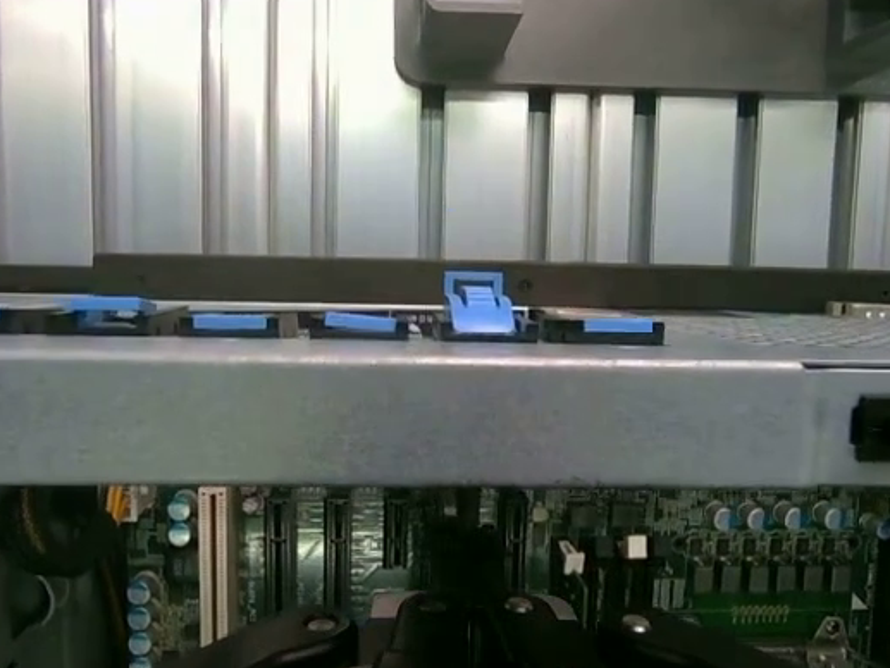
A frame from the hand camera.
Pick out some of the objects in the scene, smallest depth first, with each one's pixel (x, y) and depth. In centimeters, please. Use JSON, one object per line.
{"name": "blue plastic latch", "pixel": [200, 321], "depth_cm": 10.6}
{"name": "blue plastic latch", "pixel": [617, 324], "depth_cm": 10.8}
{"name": "blue plastic latch", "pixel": [475, 302], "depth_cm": 12.0}

